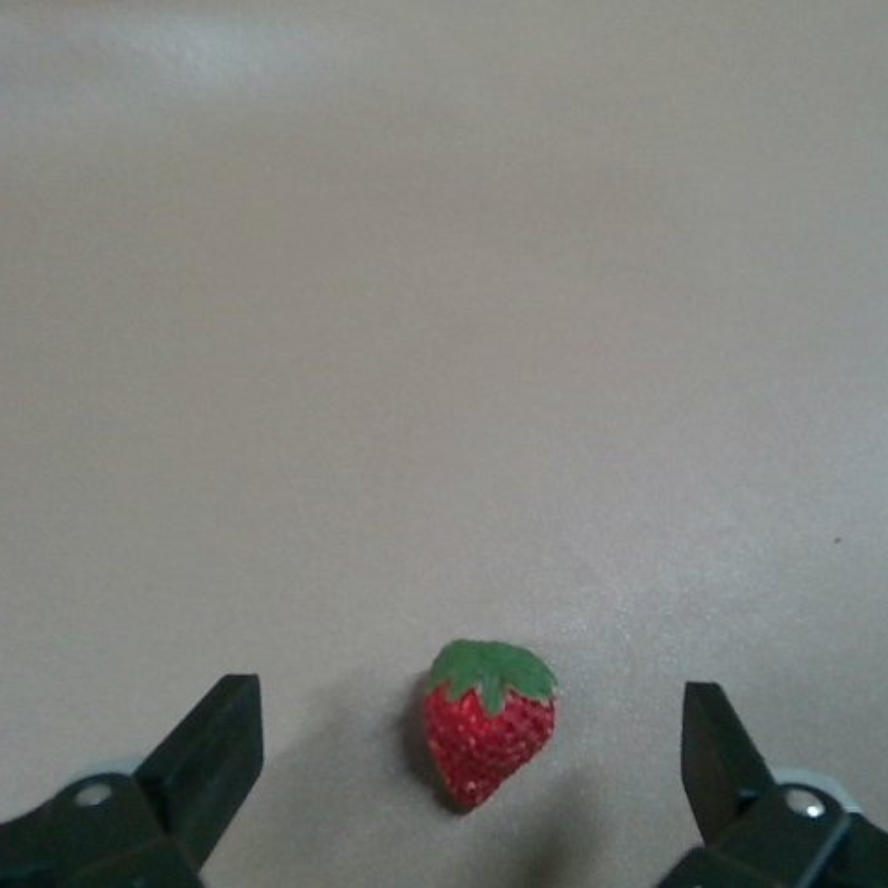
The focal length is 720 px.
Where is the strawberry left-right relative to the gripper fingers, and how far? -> right by 0.4 centimetres
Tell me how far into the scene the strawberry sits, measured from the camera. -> ~15.6 centimetres
